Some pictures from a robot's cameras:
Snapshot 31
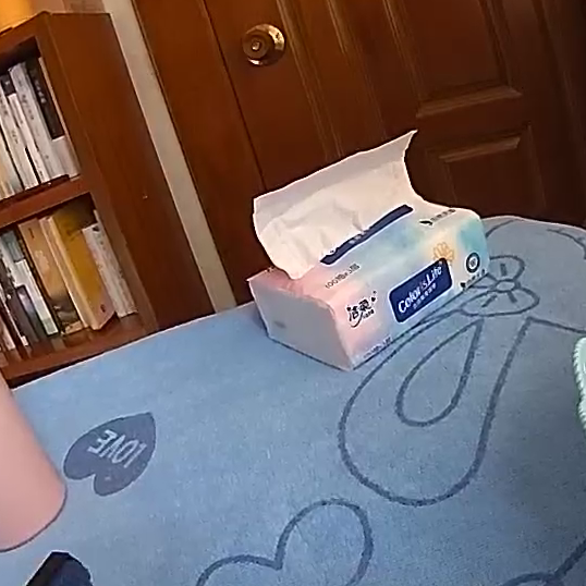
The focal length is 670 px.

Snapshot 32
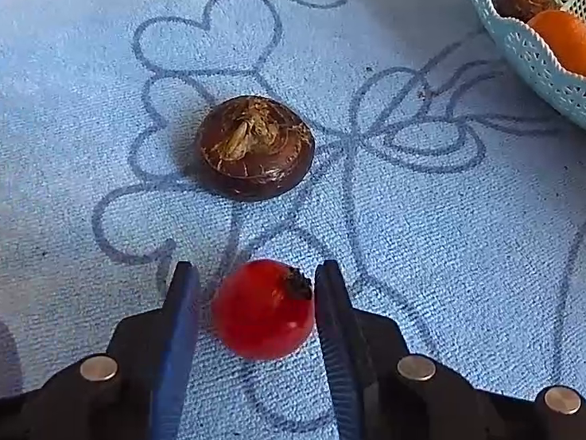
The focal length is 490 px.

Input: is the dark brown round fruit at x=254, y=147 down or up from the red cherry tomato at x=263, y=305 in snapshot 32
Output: up
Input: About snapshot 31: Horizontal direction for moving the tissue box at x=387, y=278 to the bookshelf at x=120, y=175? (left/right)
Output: left
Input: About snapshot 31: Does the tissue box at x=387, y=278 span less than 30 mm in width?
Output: No
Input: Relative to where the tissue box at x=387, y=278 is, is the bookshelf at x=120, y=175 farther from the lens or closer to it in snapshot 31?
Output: farther
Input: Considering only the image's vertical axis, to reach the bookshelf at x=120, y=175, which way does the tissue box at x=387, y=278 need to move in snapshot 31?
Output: up
